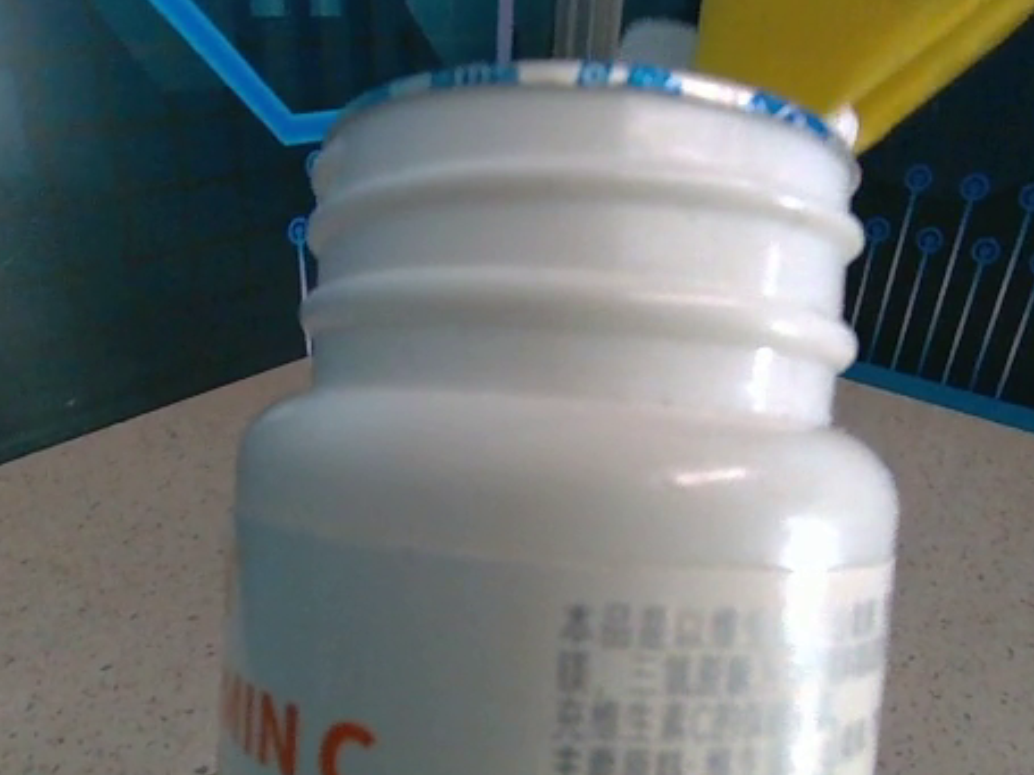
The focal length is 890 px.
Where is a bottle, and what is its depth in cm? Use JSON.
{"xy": [553, 678], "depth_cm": 4.5}
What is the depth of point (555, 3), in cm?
68.6
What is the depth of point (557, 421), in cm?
4.8
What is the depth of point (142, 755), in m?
0.300
